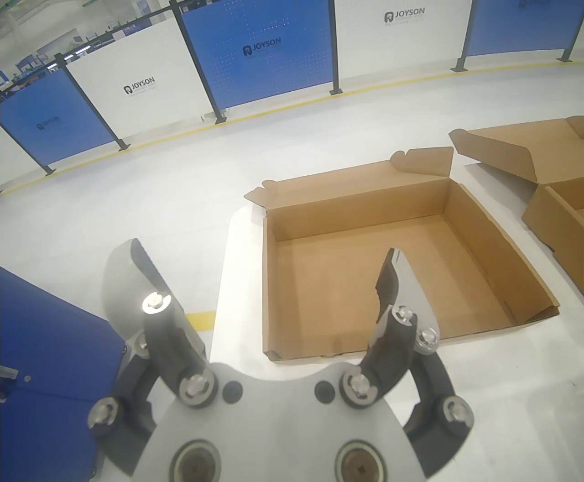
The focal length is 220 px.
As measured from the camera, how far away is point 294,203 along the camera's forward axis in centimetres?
38.2

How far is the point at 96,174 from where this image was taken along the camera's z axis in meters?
2.70

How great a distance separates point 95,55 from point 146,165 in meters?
1.30

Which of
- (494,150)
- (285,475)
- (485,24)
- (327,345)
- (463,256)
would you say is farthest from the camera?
(485,24)

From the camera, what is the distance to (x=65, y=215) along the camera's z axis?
2.21 meters

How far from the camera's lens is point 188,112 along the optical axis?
2789 millimetres

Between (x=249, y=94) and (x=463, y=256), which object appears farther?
(x=249, y=94)

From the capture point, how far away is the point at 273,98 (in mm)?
2790

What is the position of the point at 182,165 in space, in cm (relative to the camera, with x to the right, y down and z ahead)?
(-107.6, -79.8, 230.8)

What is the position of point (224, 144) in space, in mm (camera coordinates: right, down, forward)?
(-650, -1062, 2404)

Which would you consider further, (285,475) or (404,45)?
(404,45)

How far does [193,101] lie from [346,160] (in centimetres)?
220.3

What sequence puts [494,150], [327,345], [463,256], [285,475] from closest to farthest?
1. [285,475]
2. [327,345]
3. [463,256]
4. [494,150]

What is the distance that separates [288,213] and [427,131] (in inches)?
80.02

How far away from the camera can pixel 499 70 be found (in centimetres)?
229.8

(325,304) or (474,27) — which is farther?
(474,27)

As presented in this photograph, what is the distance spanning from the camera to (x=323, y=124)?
220.9 centimetres

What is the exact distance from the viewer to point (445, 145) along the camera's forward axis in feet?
5.30

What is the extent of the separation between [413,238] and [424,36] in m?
3.18

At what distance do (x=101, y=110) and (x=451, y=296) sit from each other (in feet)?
12.84

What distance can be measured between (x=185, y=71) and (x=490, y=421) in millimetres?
3351

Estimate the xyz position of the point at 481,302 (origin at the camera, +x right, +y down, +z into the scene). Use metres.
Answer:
(0.262, 0.083, 0.274)

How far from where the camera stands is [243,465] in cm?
4.5
